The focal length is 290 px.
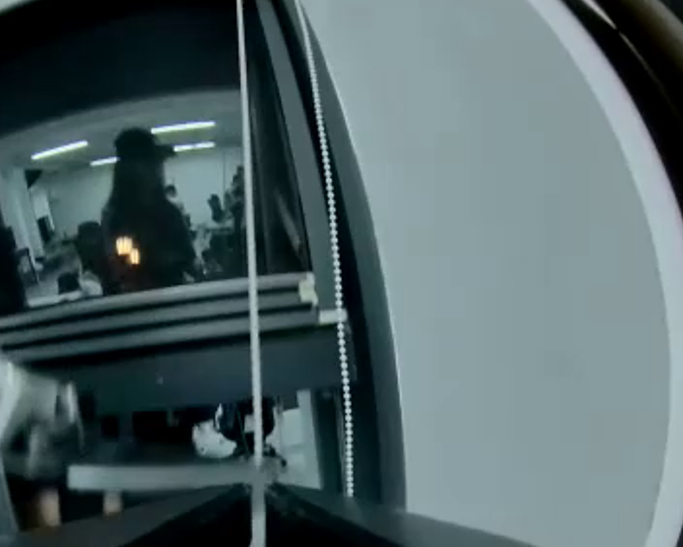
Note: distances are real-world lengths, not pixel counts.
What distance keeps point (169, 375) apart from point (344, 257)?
0.23m

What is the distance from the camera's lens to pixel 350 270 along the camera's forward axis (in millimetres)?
330

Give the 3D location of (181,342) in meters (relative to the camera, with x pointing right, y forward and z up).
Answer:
(-0.166, 0.269, -0.068)

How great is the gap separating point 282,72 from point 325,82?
7.1cm

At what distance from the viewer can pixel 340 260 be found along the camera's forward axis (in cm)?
34.1

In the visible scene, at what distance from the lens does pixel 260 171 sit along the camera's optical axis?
1.217 ft

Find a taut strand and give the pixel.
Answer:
(249, 243)

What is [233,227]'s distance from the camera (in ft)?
1.12

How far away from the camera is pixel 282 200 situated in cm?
36.2

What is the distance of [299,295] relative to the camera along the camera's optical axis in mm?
322

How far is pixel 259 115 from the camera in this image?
397mm

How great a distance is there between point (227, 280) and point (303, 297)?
0.285 feet

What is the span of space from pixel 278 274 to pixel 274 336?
7.2 centimetres

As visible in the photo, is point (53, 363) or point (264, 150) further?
point (264, 150)

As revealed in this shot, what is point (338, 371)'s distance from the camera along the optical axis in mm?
325

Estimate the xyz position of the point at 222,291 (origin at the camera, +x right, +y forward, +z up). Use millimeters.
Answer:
(-126, 296, -17)

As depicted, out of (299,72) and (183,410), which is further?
(299,72)
